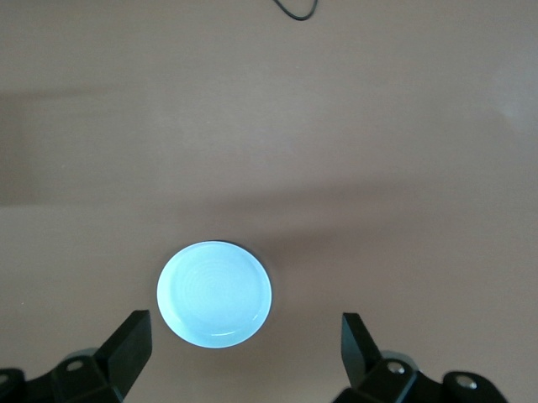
- Check whether the plate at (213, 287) sits less than 60 cm away from the jaw tips. (yes/no)
- Yes
